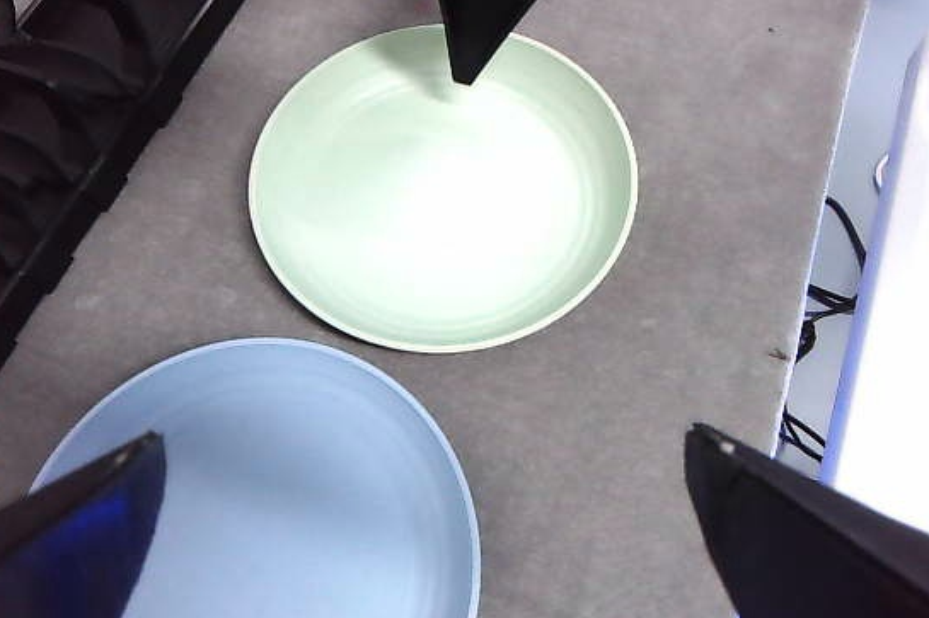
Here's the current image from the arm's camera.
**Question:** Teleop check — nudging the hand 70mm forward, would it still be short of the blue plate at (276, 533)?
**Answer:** Yes.

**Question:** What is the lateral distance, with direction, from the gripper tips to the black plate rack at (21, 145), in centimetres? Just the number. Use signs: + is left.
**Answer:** 21.9

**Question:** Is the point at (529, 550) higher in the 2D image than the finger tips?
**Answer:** No.

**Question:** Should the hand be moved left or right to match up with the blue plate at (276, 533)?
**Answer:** left

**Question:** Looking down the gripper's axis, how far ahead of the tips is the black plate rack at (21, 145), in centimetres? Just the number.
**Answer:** 30.7

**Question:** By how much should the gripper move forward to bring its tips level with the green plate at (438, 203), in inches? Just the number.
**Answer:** 11.6

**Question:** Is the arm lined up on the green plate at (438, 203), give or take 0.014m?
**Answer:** No.

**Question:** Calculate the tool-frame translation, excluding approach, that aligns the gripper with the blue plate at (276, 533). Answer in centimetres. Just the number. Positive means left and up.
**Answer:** 6.7, -14.7

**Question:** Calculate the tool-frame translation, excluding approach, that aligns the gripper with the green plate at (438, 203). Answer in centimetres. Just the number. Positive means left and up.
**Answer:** -0.6, -2.7

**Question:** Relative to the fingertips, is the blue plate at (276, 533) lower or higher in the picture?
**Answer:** Lower.

